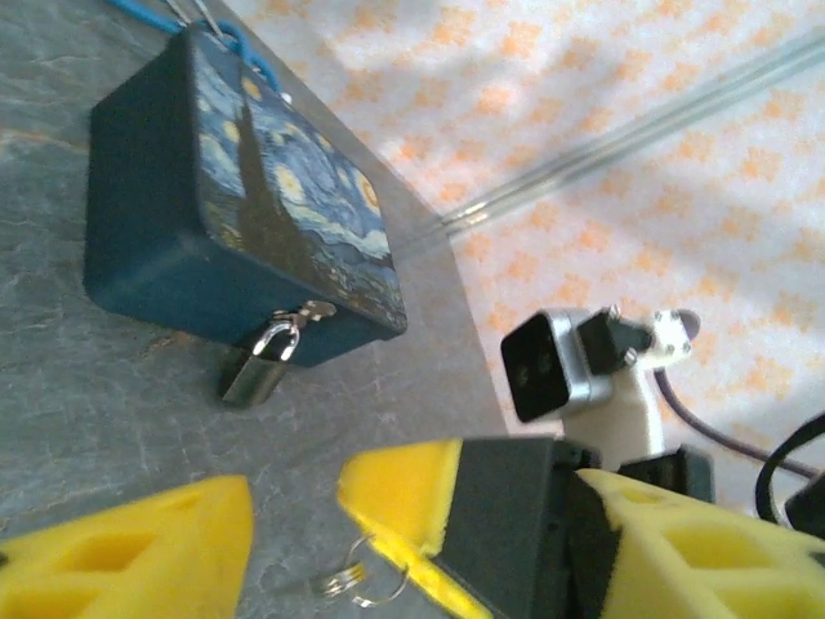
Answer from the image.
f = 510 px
how far do the fingers have to go forward to get to the blue painted tin at column 246, row 194
A rough figure will do. Reply in plain English.
Answer: The approach-axis offset between the TCP and the blue painted tin at column 246, row 194 is 0.15 m.
Give the end-effector-frame move to the key at column 342, row 582, all three parts. A rough figure will do. Reply in plain English.
Answer: For the tool tip to get to the key at column 342, row 582, move it 0.04 m to the left, 0.20 m down and 0.13 m forward.
Aligning with the blue painted tin at column 246, row 194. Lateral correction? Vertical correction? A rough figure will do. Reply in plain English.
Answer: The gripper is lined up with the blue painted tin at column 246, row 194 once it moves 0.07 m to the left and 0.02 m up.
Along the line the hand is pointing, how far ahead of the fingertips does the small padlock at column 261, row 365 lie? A rough figure will do. Reply in plain English.
Answer: Depth-wise, along the approach, the small padlock at column 261, row 365 lies in front of the fingers by 0.16 m.
